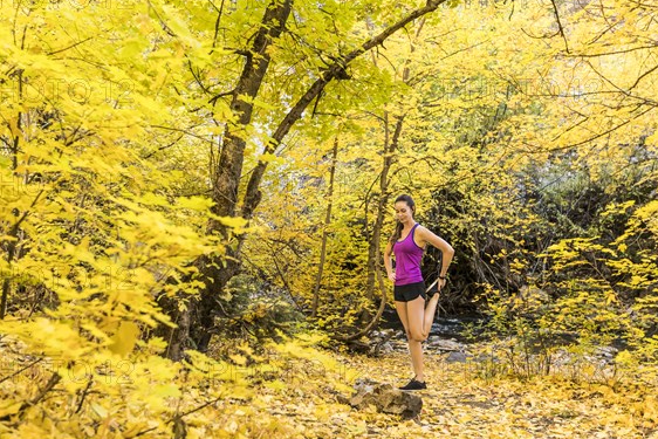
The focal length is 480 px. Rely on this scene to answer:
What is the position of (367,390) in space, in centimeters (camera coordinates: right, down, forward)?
(36, 161, 452)

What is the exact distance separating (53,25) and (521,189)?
14.9 meters

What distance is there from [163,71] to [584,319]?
6.53 meters

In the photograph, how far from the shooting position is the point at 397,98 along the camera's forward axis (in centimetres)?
856

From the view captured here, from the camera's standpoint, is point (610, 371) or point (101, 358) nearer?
point (101, 358)

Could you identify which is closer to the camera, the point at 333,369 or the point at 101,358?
the point at 101,358

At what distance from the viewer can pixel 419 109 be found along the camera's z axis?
1168 cm

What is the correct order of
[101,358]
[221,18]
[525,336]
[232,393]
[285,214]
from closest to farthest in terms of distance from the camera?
[101,358], [232,393], [221,18], [525,336], [285,214]

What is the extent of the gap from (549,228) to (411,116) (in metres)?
7.68

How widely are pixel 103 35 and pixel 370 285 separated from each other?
7.56m

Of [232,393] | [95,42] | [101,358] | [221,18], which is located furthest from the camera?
[221,18]

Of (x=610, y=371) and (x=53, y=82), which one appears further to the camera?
(x=610, y=371)

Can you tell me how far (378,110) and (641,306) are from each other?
406cm

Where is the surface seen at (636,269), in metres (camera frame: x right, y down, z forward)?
(3.79, 0.62, 5.93)

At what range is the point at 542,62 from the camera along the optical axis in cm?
630

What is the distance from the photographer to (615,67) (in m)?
10.2

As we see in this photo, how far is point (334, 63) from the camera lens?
4.92 metres

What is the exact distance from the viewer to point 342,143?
381 inches

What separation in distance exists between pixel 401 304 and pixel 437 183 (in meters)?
5.51

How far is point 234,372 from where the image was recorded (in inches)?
90.0

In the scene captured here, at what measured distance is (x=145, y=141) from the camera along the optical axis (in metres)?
4.23

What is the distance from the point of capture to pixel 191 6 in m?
4.37

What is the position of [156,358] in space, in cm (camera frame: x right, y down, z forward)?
(-76, 61, 209)
